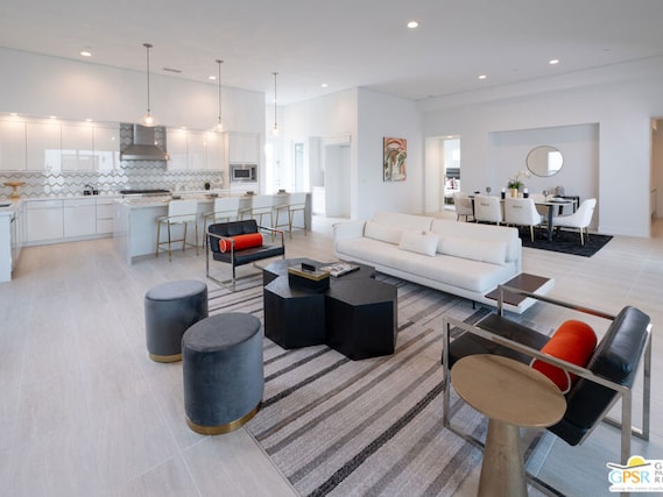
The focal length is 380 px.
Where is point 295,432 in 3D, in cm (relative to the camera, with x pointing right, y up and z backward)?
(-20, -100, -208)

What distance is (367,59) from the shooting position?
7066mm

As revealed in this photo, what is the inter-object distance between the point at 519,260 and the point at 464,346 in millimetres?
2311

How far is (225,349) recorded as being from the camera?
1.99 metres

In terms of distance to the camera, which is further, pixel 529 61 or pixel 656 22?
pixel 529 61

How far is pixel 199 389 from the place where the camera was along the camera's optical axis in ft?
6.62

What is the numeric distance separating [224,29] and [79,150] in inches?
160

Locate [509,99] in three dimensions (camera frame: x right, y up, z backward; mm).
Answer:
(4371, 3652, -9214)

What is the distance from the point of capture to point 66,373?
2737mm

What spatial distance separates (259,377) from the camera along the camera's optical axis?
7.33ft

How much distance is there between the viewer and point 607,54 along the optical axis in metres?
6.74

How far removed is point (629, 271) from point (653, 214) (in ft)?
23.1

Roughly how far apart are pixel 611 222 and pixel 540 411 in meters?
8.40

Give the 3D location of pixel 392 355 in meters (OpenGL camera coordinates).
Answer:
(0.47, -0.82, -2.90)

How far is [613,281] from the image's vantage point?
186 inches

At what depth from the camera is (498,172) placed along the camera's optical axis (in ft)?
32.9

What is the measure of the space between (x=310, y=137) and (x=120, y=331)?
866cm

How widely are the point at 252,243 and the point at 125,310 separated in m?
1.63

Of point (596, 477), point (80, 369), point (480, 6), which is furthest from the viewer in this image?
point (480, 6)

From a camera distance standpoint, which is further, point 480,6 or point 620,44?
point 620,44

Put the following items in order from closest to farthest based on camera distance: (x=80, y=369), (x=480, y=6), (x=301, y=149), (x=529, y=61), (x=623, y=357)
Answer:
(x=623, y=357), (x=80, y=369), (x=480, y=6), (x=529, y=61), (x=301, y=149)

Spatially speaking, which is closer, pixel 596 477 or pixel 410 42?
pixel 596 477

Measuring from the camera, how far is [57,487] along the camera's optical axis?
174cm
